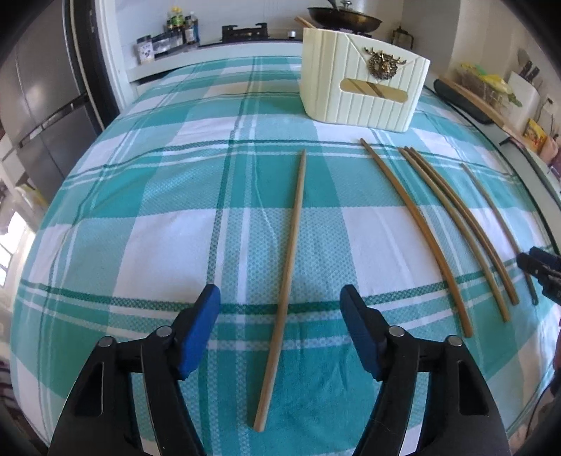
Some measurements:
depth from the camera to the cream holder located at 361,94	215 mm
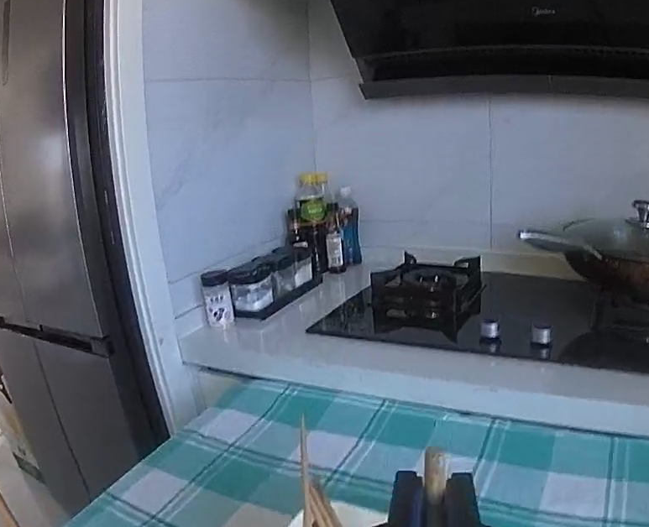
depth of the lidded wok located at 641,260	687 mm
